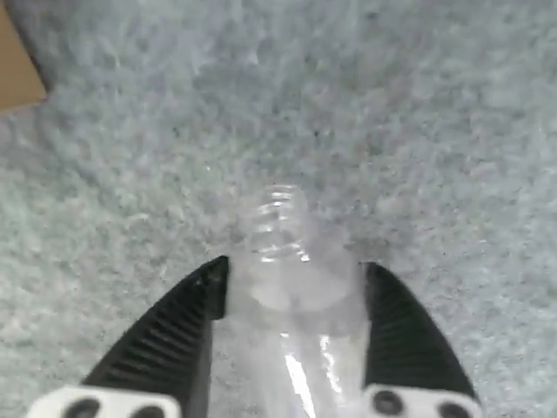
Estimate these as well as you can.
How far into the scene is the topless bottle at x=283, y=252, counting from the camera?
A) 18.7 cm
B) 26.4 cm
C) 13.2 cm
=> C
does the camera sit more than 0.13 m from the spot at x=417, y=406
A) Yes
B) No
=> B
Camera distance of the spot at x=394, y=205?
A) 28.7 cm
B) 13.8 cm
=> B
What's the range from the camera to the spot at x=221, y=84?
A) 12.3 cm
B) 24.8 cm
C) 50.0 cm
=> A
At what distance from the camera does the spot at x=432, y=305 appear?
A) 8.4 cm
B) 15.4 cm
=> B
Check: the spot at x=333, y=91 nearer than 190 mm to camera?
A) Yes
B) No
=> A
